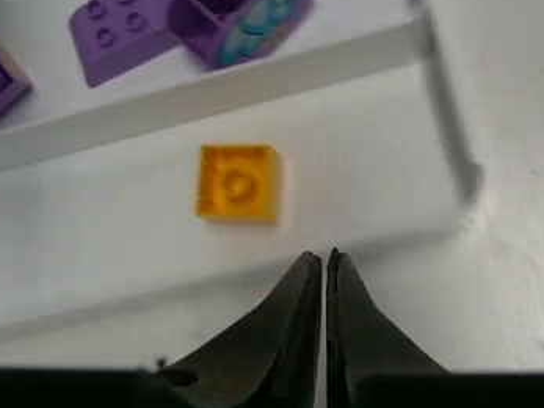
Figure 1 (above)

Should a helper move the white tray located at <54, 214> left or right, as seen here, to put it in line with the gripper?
Right
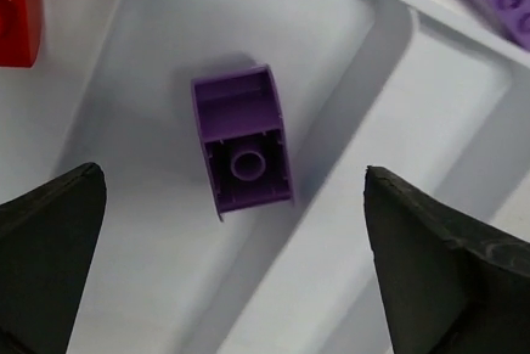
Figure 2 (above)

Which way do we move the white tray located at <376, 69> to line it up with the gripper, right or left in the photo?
Left
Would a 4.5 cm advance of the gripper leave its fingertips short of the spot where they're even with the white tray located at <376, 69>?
Yep
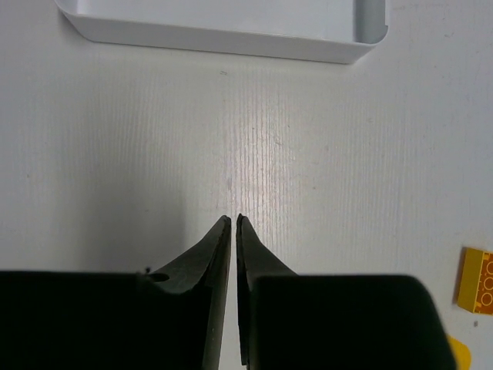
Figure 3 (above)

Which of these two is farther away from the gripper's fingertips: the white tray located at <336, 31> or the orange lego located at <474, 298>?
The orange lego
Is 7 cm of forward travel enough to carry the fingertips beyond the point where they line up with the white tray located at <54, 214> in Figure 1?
Nope
